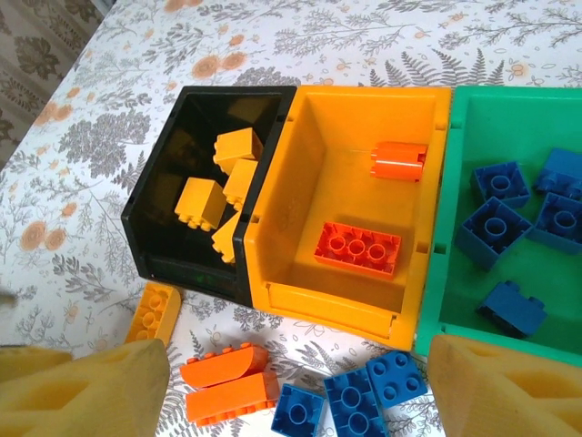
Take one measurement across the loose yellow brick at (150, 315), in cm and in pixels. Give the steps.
Physical size: about 3.8 cm
Edges: (135, 310), (175, 323)
Apparent size = sqrt((175 - 135)^2 + (323 - 310)^2) = 42 px
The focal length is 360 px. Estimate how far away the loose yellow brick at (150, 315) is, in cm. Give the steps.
Distance = focal length * physical size / apparent size = 360 * 3.8 / 42 = 32.6 cm
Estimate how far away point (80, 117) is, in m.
0.511
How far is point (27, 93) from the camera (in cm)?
59.3
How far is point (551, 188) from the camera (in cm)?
25.7
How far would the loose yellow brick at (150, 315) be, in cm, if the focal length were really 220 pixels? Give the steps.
Distance = focal length * physical size / apparent size = 220 * 3.8 / 42 = 19.9 cm
